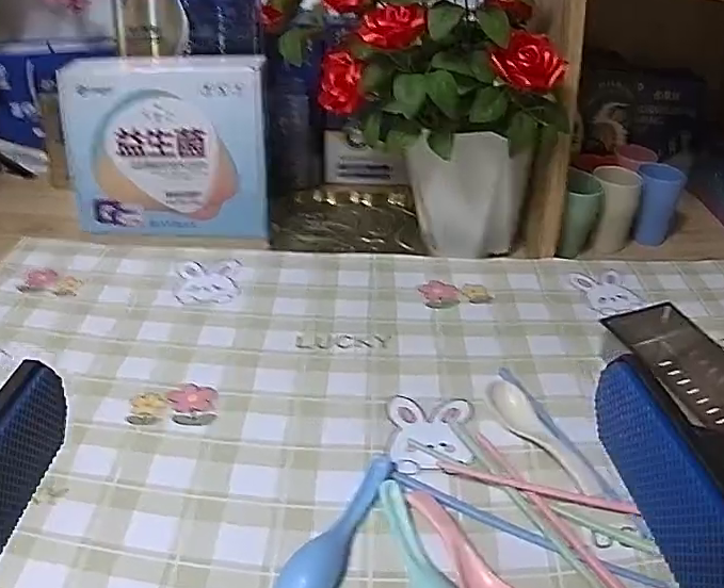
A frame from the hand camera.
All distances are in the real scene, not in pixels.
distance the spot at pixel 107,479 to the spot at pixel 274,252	0.388 meters
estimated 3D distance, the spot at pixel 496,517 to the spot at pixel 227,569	0.195 meters
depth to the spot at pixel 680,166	1.026 meters
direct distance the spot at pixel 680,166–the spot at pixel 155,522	0.982 meters
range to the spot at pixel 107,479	0.474 meters
